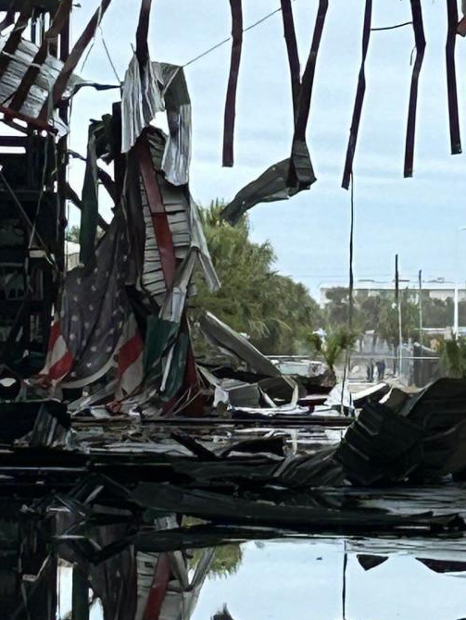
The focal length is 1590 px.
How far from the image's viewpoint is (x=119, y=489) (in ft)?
29.0

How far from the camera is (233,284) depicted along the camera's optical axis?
72.0 meters

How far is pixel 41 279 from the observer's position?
970 inches

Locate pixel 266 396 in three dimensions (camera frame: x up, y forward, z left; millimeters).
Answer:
(-1446, 26644, -555)

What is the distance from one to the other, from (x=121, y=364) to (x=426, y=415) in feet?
38.5

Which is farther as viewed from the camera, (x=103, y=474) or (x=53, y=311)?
(x=53, y=311)

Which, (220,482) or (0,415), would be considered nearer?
(220,482)

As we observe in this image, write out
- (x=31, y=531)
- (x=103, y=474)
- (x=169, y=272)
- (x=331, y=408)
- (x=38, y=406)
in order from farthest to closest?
(x=331, y=408) > (x=169, y=272) > (x=38, y=406) > (x=103, y=474) > (x=31, y=531)

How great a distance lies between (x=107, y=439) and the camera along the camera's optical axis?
15.2 m

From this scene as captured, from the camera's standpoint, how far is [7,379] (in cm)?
2494

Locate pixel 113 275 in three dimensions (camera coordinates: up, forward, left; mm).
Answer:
(495, 22635, 1702)

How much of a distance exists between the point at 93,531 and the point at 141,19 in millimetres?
2593

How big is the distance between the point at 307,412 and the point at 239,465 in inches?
501

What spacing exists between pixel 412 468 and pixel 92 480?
2515 mm

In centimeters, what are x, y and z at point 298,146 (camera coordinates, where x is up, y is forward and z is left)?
(78, 763, -31)

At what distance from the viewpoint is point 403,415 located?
11030mm

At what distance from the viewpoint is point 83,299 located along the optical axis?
2268 cm

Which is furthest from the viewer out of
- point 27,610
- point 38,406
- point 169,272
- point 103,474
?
point 169,272

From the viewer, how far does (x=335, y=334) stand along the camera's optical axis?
2309 inches

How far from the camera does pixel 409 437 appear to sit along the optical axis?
35.1 ft

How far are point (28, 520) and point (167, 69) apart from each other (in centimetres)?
1580

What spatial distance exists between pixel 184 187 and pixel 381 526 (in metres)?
14.7
